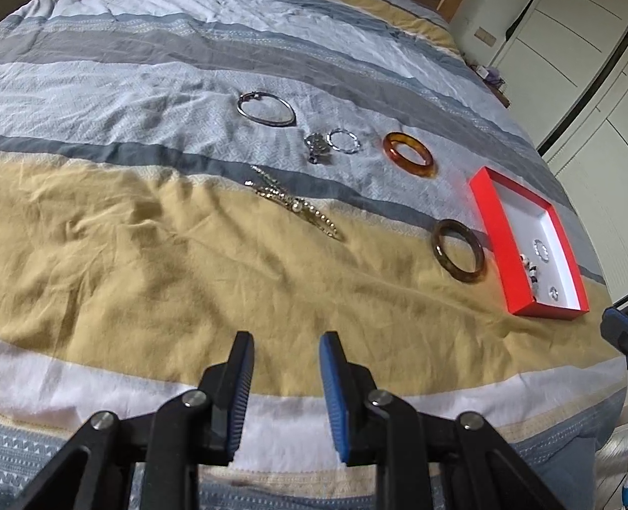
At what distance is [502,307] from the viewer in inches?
11.67

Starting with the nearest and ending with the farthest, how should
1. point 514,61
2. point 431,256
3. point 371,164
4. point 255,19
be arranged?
1. point 431,256
2. point 371,164
3. point 255,19
4. point 514,61

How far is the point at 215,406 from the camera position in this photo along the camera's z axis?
2.84 inches

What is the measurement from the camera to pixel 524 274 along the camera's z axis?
28.6cm

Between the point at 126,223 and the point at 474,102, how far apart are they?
35.52 inches

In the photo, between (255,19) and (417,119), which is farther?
(255,19)

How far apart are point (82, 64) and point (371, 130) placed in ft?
1.368

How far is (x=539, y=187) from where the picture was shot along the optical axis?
542 mm

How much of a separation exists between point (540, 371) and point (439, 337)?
172 mm

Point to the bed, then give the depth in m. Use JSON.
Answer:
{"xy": [90, 233], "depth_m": 0.179}

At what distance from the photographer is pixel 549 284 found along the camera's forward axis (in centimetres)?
36.8

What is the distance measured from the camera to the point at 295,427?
0.166 meters

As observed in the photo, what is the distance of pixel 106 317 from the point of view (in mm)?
158

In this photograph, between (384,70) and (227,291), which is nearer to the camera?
(227,291)

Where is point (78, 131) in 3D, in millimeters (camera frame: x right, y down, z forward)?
(-227, -124, 218)

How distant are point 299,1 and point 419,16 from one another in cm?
76.5

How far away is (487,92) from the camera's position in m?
0.895

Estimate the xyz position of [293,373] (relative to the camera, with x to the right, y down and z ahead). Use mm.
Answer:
(-12, 75, 185)
